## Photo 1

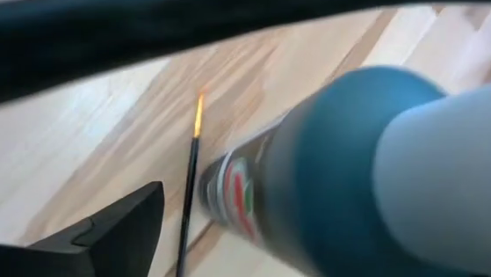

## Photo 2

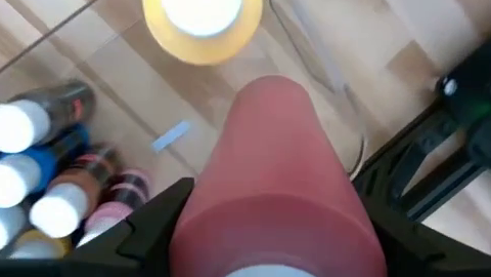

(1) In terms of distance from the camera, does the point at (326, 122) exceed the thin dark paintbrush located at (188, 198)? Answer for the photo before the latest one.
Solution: no
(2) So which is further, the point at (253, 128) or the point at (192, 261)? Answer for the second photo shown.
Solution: the point at (253, 128)
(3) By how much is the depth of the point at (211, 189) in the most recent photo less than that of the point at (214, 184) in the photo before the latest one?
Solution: 0.063 m
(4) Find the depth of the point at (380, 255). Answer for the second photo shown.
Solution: 0.068 m
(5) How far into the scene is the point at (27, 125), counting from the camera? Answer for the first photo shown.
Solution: 0.156 m
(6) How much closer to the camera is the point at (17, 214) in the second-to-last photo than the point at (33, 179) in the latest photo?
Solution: 0.038 m
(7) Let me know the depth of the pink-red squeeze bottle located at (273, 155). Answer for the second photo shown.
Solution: 0.084 m
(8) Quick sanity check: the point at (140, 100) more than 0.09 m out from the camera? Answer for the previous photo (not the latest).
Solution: yes
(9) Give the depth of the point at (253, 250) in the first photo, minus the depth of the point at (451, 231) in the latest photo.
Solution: -0.156 m
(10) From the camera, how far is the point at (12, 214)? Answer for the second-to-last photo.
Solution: 0.149 m
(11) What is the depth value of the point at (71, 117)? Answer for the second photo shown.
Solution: 0.221 m
